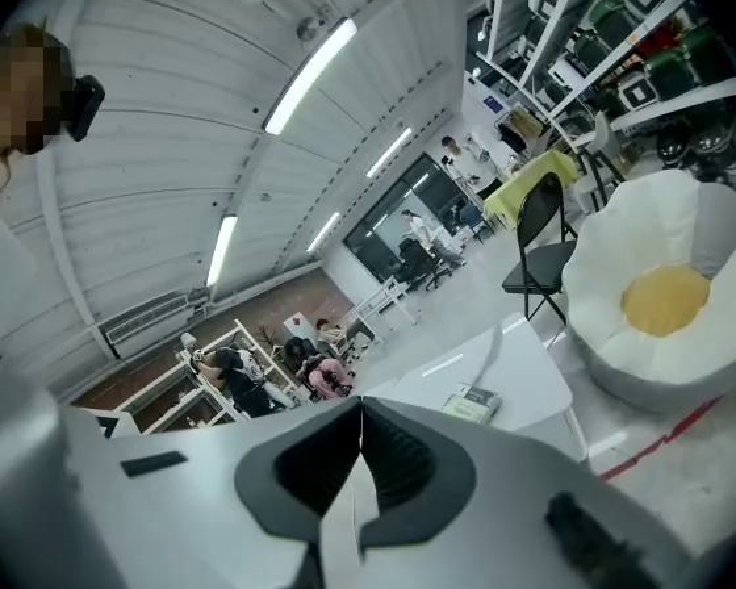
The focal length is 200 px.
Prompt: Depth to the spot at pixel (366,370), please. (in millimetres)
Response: 3134

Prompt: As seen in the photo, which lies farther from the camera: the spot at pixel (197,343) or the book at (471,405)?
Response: spot at pixel (197,343)

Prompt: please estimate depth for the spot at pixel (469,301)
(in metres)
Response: 2.387

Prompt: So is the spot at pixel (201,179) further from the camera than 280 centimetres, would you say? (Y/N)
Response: N.

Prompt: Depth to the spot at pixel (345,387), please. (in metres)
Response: 2.686

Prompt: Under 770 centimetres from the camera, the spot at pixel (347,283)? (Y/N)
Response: Y.

